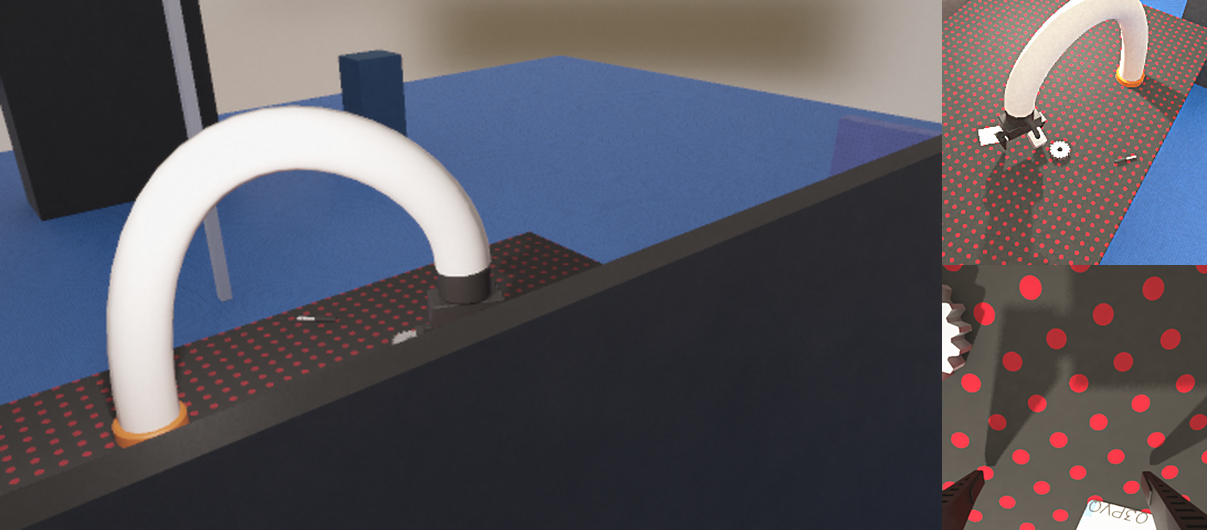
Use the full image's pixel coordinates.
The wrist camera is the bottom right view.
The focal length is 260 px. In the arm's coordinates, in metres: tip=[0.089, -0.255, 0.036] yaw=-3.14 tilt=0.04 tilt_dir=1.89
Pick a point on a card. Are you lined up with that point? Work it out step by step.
Card: pixel (1115, 526)
Going straight down, the gripper lands at: (1063, 469)
Gap right in the image ≈ 0.037 m
Gap up in the image ≈ -0.048 m
Image right, in the arm's axes = (cos(yaw), sin(yaw)) = (cos(-3.14), sin(-3.14)) = (-1.000, -0.002)
Image up, in the arm's axes = (-sin(yaw), cos(yaw)) = (0.002, -1.000)
Move = gap right × image right + gap up × image up = 0.037 × (-1.000, -0.002) + (-0.048) × (0.002, -1.000) = (-0.037, 0.048) m
New position = tip + move = (0.089, -0.255) + (-0.037, 0.048) = (0.052, -0.207) m
Length of the move = √((-0.037)² + 0.048²) = 0.061 m
Lined up (within 0.02 m)? 0.061 ≥ 0.02, so no
